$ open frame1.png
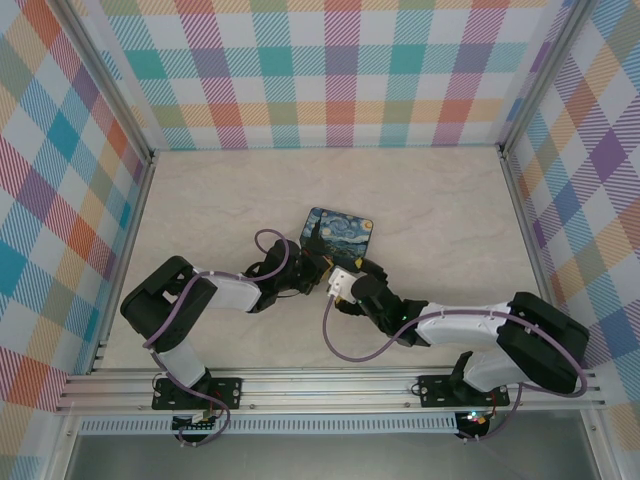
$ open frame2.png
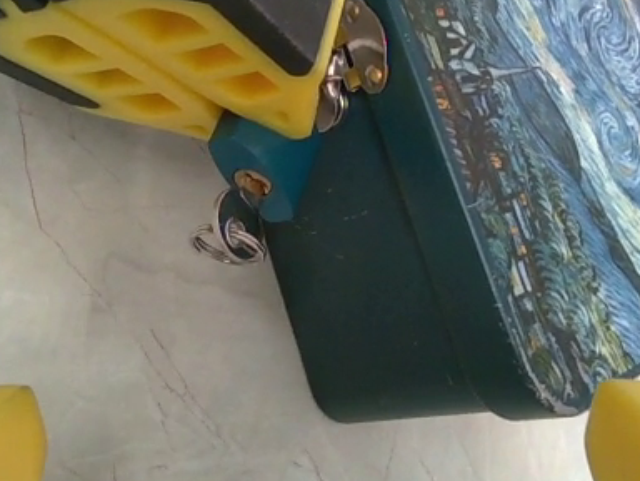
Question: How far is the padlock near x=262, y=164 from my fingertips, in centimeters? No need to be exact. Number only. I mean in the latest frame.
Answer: 5

